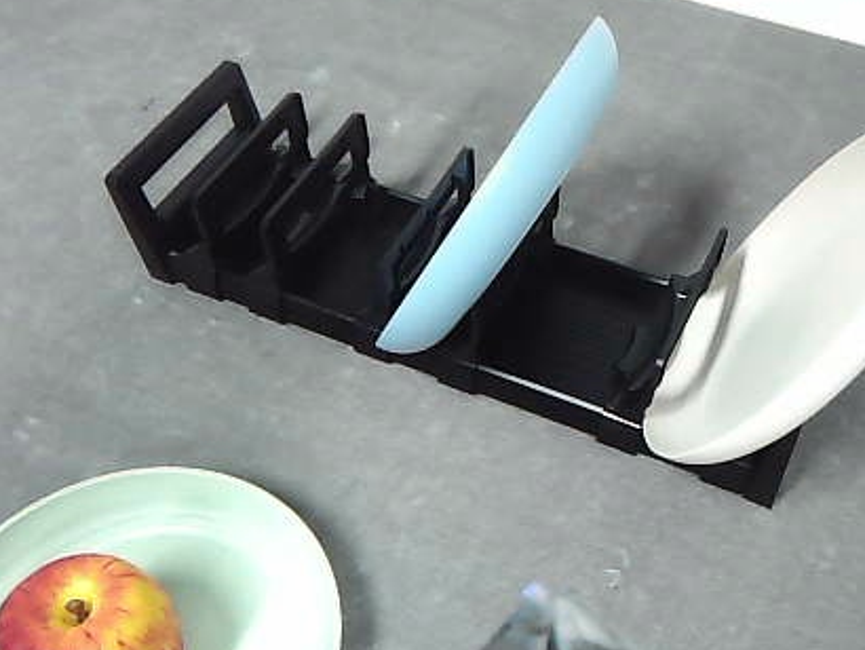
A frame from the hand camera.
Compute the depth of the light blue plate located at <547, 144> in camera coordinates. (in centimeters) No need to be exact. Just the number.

40

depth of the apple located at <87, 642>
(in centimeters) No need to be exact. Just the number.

39

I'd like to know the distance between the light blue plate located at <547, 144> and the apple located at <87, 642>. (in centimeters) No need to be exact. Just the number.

28

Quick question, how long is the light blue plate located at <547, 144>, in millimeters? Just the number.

173

